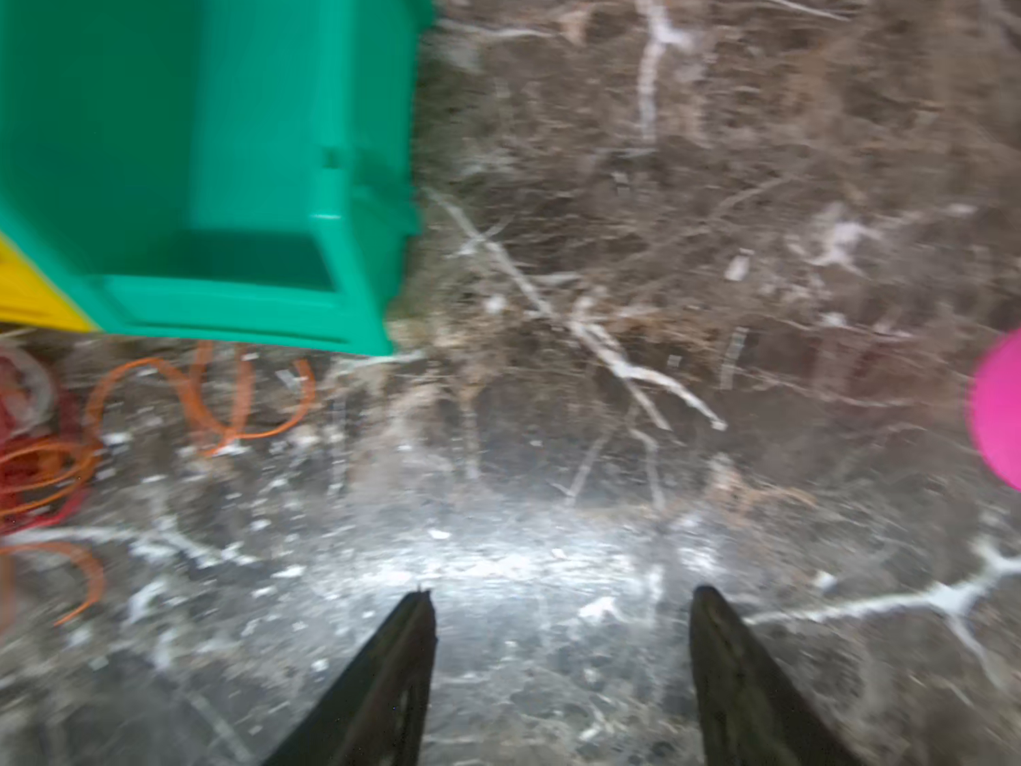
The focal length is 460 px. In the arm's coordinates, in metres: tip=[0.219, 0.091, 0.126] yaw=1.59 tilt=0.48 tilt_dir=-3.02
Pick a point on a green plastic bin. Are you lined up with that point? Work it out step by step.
Green plastic bin: pixel (186, 89)
Going straight down, the gripper lands at: (575, 474)
Offset right in the picture: about -0.175 m
Offset up in the picture: about 0.161 m
Picture right, in the arm's axes = (cos(yaw), sin(yaw)) = (cos(1.59), sin(1.59)) = (-0.019, 1.000)
Picture up, in the arm's axes = (-sin(yaw), cos(yaw)) = (-1.000, -0.019)
Move = offset right * picture right + offset up * picture up = -0.175 * (-0.019, 1.000) + 0.161 * (-1.000, -0.019) = (-0.158, -0.178) m
Goal = tip + move = (0.219, 0.091) + (-0.158, -0.178) = (0.061, -0.087) m
Distance to move = sqrt((-0.158)^2 + (-0.178)^2) = 0.238 m
Lined up (within 0.02 m)? 0.238 >= 0.02, so no
